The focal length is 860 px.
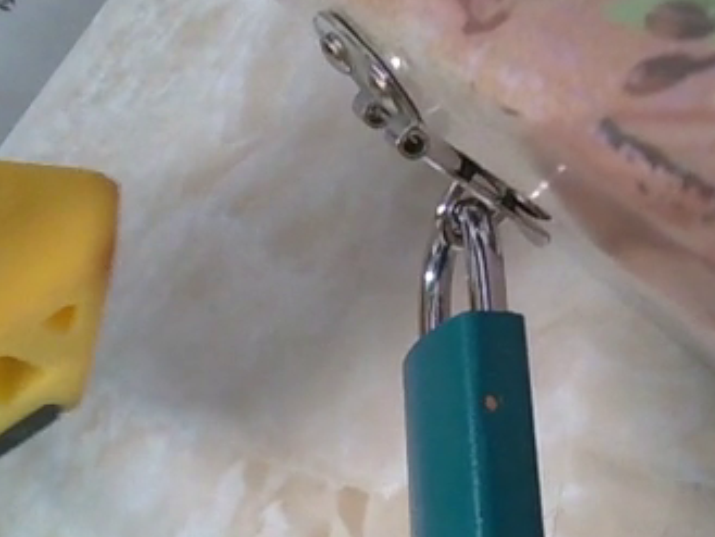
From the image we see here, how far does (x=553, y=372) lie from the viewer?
15.2 centimetres

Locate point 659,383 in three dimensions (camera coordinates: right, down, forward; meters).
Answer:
(0.049, 0.019, 0.134)

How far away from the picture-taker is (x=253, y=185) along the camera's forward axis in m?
0.289

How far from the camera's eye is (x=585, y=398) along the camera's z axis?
0.471 ft

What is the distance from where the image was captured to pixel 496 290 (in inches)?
3.83

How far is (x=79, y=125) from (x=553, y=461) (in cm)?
40.8

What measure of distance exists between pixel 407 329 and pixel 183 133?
0.671ft

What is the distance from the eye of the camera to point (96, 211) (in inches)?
4.99

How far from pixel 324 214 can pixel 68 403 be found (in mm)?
113

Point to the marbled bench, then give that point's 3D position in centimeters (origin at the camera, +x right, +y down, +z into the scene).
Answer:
(109,514), at (-6.6, 6.6, 23.6)

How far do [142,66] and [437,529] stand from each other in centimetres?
42.1

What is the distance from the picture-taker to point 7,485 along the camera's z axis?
0.293 m

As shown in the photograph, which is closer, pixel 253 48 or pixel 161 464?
pixel 161 464

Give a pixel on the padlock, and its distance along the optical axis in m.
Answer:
(477, 459), 0.082 m

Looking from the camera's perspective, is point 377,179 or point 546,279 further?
point 377,179

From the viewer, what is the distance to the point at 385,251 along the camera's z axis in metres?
0.212

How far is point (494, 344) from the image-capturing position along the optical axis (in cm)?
8.7

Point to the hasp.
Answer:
(418,127)

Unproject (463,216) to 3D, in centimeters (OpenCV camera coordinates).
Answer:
(1.3, -0.6, 10.0)

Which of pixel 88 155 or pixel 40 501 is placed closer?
pixel 40 501
